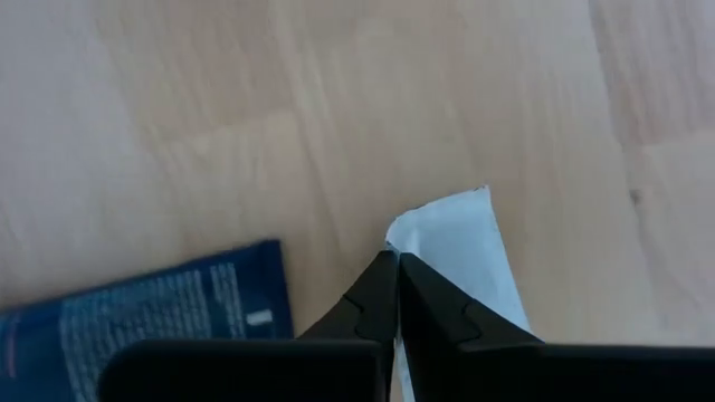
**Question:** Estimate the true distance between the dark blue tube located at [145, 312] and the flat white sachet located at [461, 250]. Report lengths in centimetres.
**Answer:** The distance is about 9.1 centimetres.

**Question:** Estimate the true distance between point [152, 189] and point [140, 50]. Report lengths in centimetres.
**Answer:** The distance is about 3.9 centimetres.

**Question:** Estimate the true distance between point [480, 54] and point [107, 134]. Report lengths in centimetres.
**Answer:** The distance is about 11.2 centimetres.

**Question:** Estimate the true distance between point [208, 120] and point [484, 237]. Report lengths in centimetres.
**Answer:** The distance is about 9.0 centimetres.

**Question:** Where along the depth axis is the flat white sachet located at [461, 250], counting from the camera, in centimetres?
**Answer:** It's roughly 11.2 centimetres from the lens.

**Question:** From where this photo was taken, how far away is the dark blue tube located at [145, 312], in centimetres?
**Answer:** Its depth is about 9.4 centimetres.

